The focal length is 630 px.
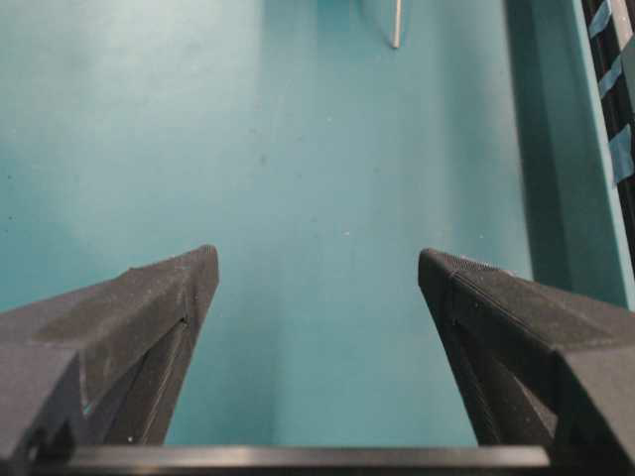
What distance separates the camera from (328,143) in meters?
0.25

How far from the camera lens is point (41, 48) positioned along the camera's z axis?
0.874 feet

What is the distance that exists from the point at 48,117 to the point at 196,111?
0.06 m

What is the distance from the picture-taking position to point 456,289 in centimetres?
14.3

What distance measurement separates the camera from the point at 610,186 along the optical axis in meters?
0.24

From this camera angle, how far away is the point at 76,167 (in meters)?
0.24

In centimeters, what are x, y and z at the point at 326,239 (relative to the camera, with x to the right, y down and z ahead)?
(0.7, 0.2, 23.2)

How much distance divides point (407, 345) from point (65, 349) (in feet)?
0.47

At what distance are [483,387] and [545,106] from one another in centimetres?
16.8

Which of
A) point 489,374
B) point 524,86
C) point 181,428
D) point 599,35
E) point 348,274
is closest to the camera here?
point 489,374

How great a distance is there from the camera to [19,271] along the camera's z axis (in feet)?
0.72

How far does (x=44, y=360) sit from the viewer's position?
8.9 centimetres

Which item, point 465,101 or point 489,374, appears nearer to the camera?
point 489,374

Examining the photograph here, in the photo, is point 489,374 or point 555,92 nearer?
point 489,374

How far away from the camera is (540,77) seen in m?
0.27

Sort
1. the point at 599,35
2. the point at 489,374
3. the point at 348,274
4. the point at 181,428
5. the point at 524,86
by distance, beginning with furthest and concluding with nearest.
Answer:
the point at 524,86 → the point at 599,35 → the point at 348,274 → the point at 181,428 → the point at 489,374

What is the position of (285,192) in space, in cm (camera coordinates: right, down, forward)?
(-0.8, -1.6, 24.0)

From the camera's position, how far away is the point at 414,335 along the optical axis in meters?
0.22

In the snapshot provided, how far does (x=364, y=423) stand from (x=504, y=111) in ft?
0.46

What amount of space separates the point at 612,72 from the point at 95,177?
198 mm

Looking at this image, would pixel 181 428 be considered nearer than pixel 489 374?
No

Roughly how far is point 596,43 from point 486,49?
0.04m

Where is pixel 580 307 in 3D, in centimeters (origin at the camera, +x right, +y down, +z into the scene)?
(4.9, 1.3, 11.2)
